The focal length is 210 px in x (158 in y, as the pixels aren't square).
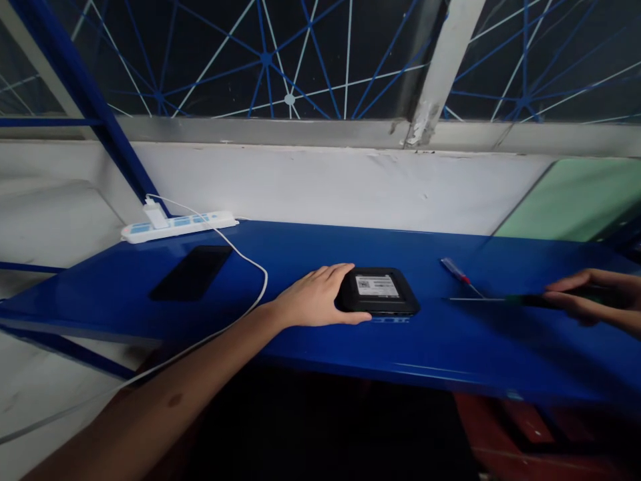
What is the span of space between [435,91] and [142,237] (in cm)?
72.4

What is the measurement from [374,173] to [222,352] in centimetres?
47.3

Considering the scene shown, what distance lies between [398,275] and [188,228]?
0.48 meters

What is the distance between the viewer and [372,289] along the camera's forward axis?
1.058 feet

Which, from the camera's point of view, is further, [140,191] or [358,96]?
[140,191]

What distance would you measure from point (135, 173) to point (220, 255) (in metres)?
0.36

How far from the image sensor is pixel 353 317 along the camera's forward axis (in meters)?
0.28

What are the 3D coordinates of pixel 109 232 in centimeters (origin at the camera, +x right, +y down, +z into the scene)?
(-63.9, -3.3, 61.2)

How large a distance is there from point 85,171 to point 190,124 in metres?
0.34

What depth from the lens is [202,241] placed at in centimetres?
54.0

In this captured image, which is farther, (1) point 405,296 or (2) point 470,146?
(2) point 470,146

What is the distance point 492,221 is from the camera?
1.729 ft

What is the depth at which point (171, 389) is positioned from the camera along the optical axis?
0.19m

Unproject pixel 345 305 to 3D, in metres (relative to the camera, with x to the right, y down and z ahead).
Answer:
(0.034, 0.121, 0.297)

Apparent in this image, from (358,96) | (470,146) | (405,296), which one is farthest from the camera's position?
(470,146)

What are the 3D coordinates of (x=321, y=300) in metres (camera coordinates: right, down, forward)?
(0.001, 0.107, 0.286)

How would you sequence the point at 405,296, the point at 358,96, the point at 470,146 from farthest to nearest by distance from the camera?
1. the point at 470,146
2. the point at 358,96
3. the point at 405,296

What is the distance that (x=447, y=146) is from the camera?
0.48 m

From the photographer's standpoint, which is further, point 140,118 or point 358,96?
point 140,118

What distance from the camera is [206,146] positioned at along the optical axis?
47.6 centimetres

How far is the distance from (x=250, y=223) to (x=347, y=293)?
38.3cm

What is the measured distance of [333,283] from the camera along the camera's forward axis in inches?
12.11

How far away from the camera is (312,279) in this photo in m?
0.32
